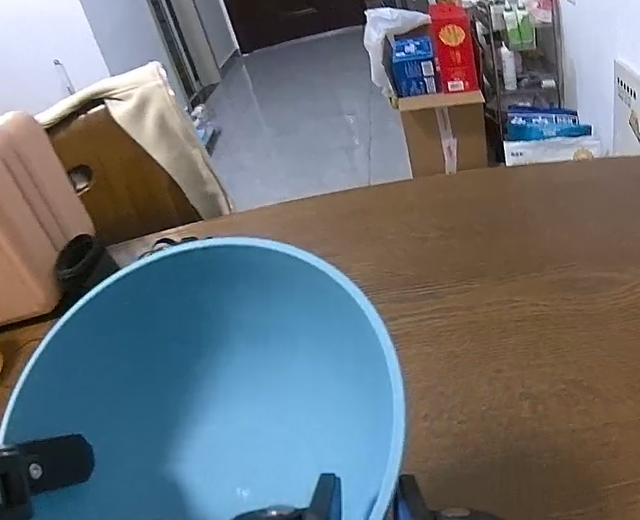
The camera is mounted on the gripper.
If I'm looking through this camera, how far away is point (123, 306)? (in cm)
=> approx. 19.0 cm
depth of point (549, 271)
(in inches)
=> approx. 17.7 in
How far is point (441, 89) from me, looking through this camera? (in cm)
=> approx. 184.4 cm
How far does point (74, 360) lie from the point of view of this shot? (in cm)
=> approx. 18.1 cm
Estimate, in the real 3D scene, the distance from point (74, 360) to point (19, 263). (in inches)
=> approx. 18.2 in
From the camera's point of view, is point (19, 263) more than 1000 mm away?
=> no
